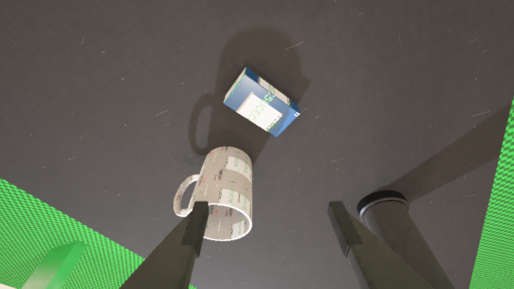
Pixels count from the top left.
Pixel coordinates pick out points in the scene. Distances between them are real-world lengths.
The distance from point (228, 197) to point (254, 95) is 12.9 centimeters.
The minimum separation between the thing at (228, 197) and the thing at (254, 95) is 6.6 centimeters.
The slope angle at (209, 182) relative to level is 88 degrees.
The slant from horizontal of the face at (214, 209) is 88 degrees.
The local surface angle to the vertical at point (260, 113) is 90 degrees.
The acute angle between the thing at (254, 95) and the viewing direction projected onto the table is 54 degrees.
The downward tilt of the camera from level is 51 degrees.
